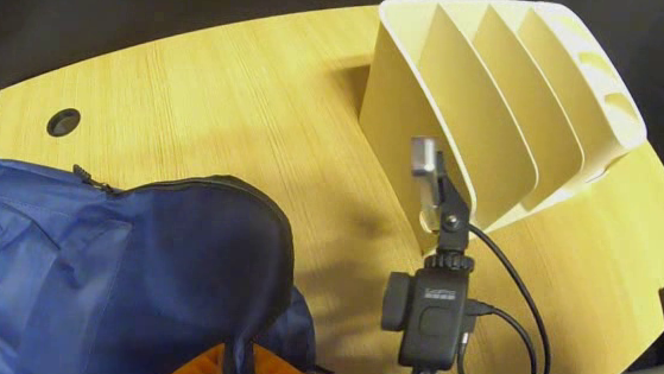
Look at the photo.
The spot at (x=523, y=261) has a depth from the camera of 0.436 meters.
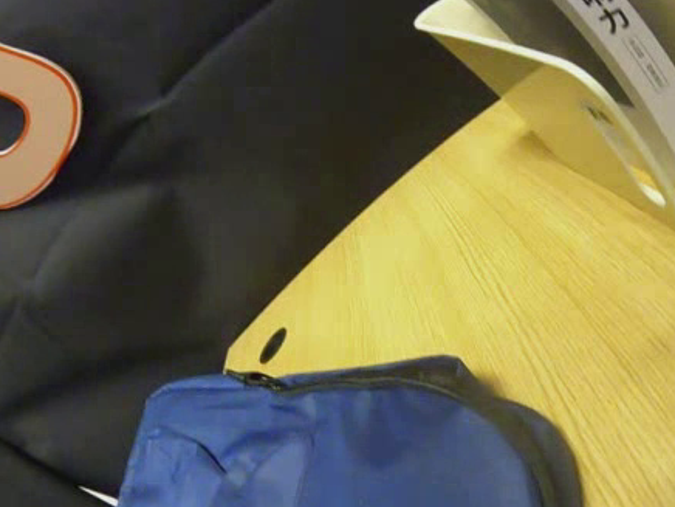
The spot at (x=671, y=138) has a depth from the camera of 0.211 meters.
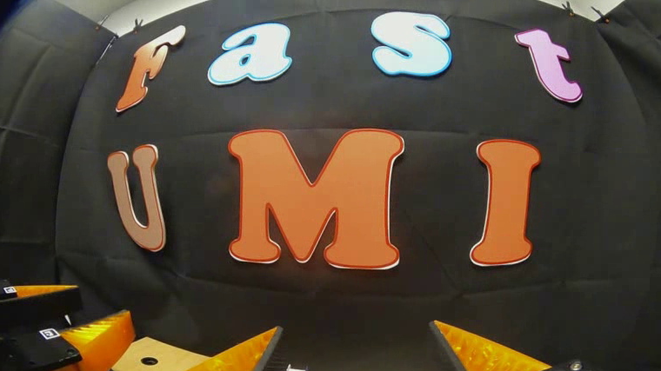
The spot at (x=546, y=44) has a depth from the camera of 0.540 meters.
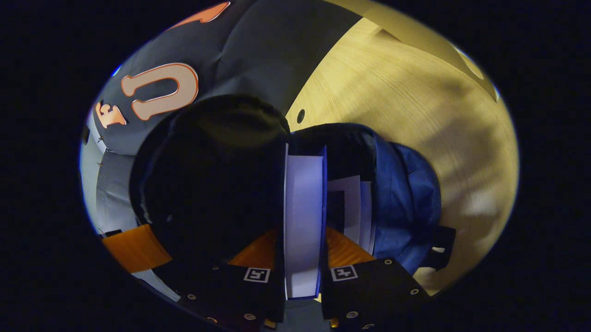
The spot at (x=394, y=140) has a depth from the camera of 0.190 meters.
